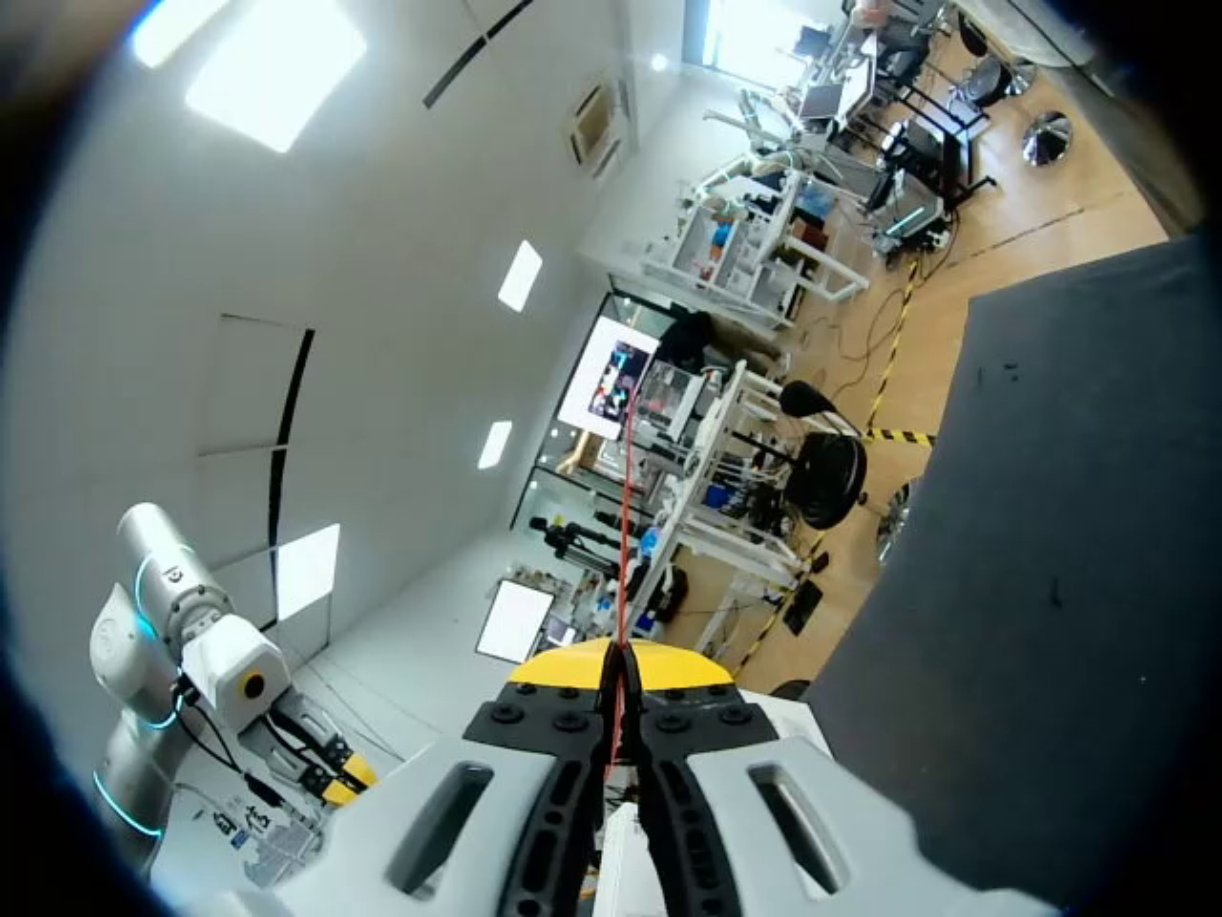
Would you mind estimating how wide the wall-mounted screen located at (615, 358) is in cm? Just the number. 31.9
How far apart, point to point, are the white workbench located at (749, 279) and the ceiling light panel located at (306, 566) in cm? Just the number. 476.5
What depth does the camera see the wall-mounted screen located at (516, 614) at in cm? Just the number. 237.3
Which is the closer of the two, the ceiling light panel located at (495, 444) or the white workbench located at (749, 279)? white workbench
